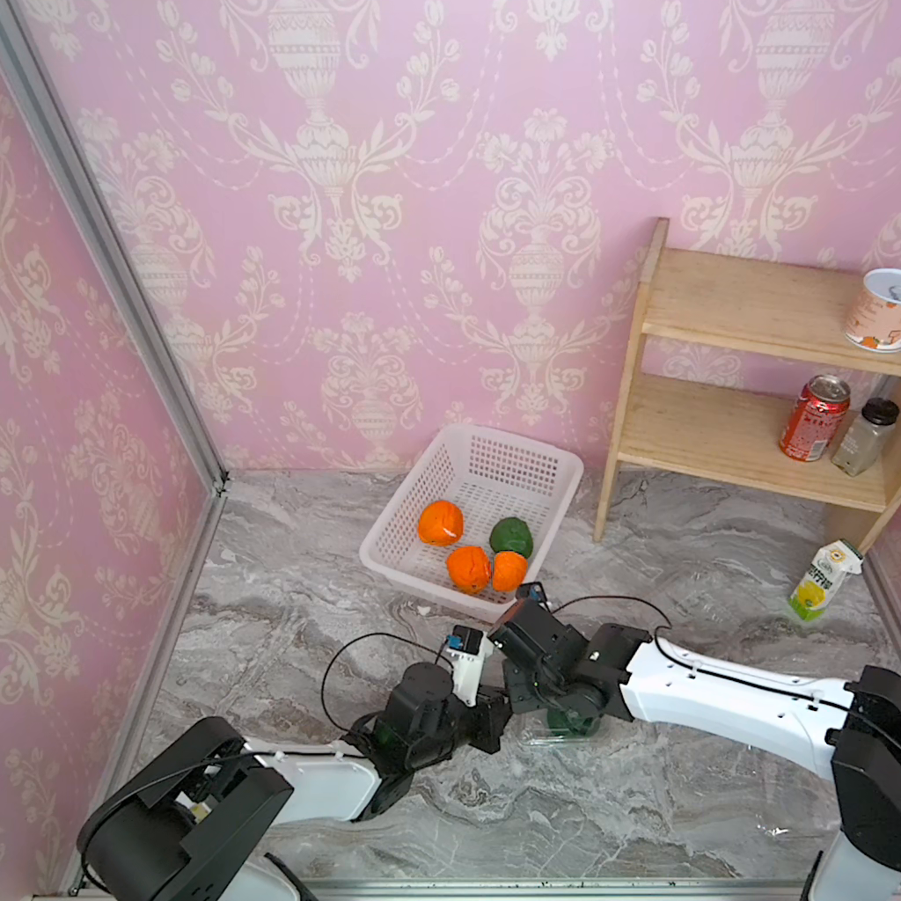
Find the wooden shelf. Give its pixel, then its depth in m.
(816, 439), 0.904 m
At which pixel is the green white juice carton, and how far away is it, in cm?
(832, 565), 93.5 cm
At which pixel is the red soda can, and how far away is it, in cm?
(809, 429), 89.8 cm
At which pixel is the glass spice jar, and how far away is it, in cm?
(858, 451), 89.8 cm
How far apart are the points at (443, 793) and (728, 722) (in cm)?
46.4
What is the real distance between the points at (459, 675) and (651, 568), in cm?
44.3
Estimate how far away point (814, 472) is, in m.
0.934
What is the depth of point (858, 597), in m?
1.063
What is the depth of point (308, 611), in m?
1.041
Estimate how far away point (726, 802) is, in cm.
85.8
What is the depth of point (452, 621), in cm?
103.3
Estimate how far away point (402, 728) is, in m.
0.684
